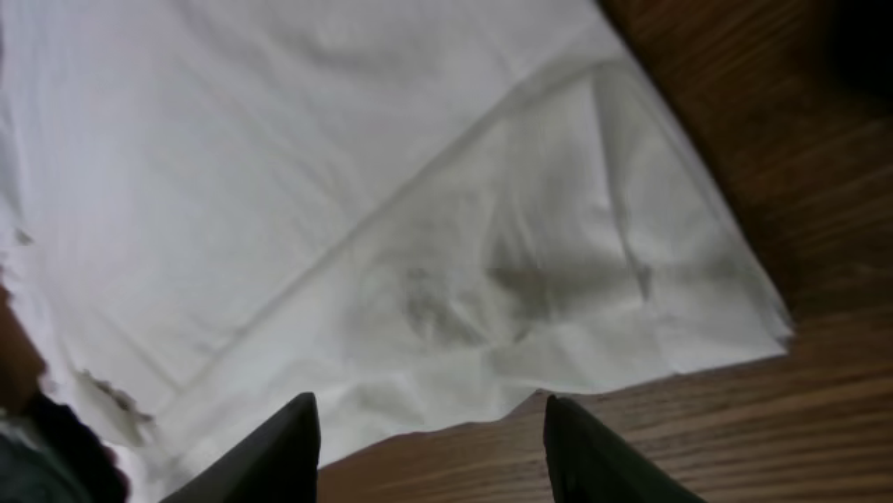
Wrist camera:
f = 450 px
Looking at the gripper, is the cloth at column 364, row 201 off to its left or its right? left
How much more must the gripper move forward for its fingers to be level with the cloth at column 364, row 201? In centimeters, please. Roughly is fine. 10cm
